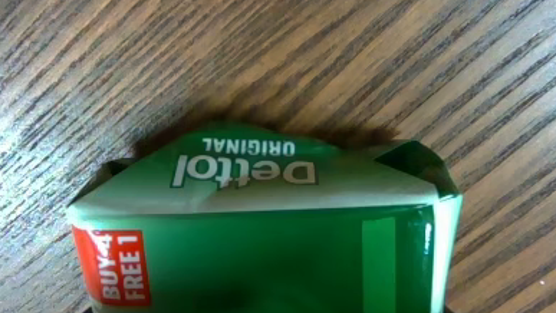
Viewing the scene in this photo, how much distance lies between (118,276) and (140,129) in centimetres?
3.0

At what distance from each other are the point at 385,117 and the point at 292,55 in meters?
0.02

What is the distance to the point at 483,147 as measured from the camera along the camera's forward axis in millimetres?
84

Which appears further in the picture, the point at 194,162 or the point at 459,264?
the point at 459,264

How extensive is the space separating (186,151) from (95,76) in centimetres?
2.2

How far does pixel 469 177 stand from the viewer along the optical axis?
3.38 inches

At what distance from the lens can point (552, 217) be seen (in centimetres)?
8.8

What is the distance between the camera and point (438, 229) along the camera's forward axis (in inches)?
2.40

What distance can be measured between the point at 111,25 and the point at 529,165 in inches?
3.07

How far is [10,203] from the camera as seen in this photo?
0.09 metres

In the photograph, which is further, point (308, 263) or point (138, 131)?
point (138, 131)

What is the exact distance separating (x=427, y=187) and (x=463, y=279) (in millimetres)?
41

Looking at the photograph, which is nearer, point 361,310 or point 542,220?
point 361,310

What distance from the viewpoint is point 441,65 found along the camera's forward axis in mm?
78

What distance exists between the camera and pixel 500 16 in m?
0.07

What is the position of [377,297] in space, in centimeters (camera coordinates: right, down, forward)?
(1.3, 1.9, 6.4)

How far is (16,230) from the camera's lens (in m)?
0.09

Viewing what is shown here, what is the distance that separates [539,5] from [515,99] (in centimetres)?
1.6

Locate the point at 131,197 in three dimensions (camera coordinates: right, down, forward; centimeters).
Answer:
(-2.0, 0.6, 6.4)

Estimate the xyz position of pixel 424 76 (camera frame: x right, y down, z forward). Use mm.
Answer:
(25, -14, 79)

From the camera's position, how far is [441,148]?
0.08 meters
